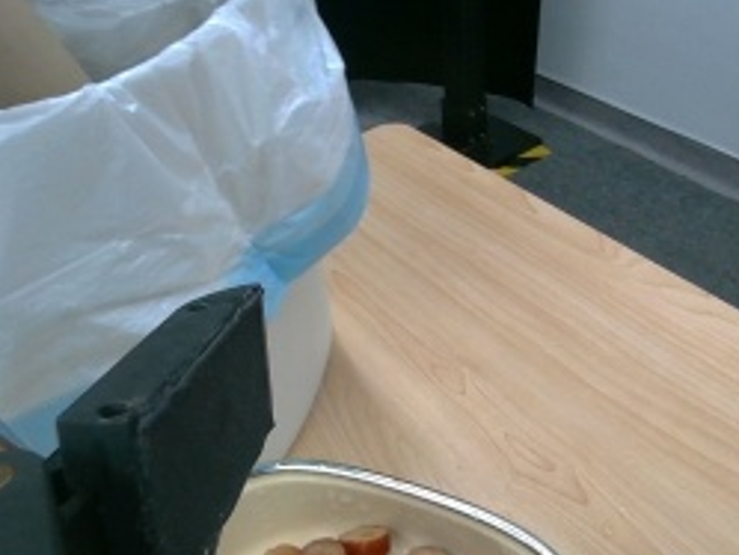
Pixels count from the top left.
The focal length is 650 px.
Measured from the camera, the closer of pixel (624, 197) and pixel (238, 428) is pixel (238, 428).
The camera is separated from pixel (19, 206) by 20.1 centimeters.
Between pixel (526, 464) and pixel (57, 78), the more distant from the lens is pixel (526, 464).
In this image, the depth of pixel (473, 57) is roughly 158.2 centimeters.
